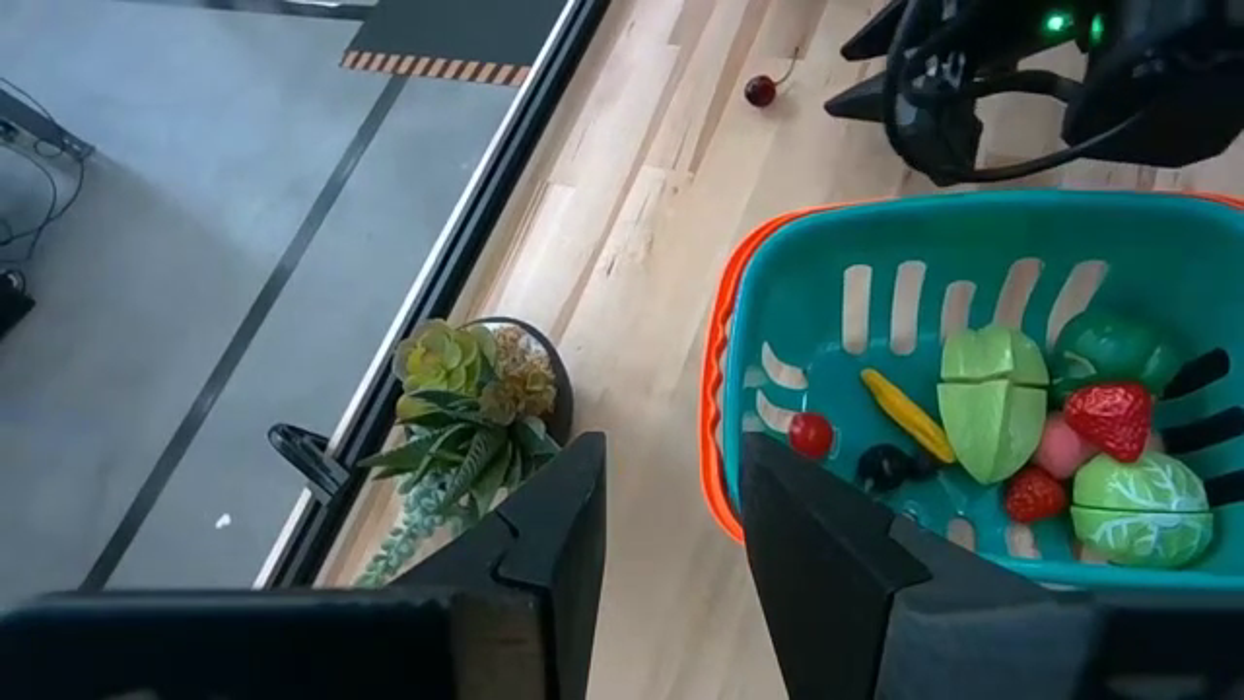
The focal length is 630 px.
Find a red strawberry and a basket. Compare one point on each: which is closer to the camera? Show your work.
Red strawberry: pixel (1108, 409), depth: about 27.0 cm
Basket: pixel (858, 280), depth: about 33.8 cm
Compare the depths: 27.0 < 33.8
Closer: red strawberry
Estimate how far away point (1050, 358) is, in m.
0.321
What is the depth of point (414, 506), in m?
0.403
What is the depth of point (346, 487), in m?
0.416
